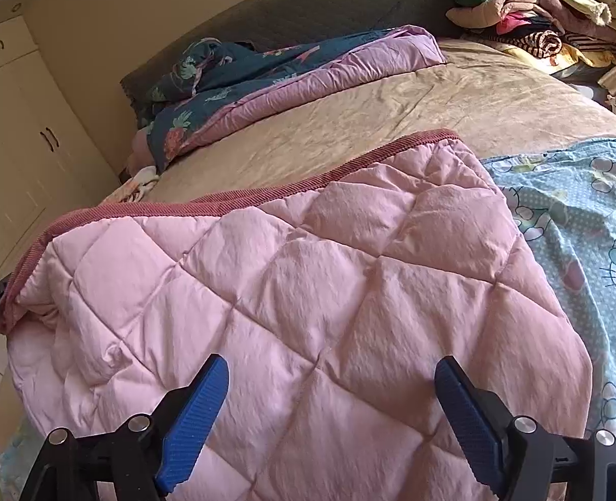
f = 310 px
From the lens, pixel column 148, row 157 is about 1.31m away.
The range from the camera to pixel column 245, row 302 is 0.18m.
The depth of pixel column 131, row 82 is 1.72m.
The photo places pixel column 456, row 321 at a depth of 0.13m.
In this image, the depth of pixel column 172, row 85 is roughly 1.21m.
The distance between the lens and pixel column 595, row 280 is 0.19m.
The straight-line distance between pixel column 172, row 85 and pixel column 148, row 157 is 0.36m.
The camera is separated from pixel column 147, row 122 by 1.44m.
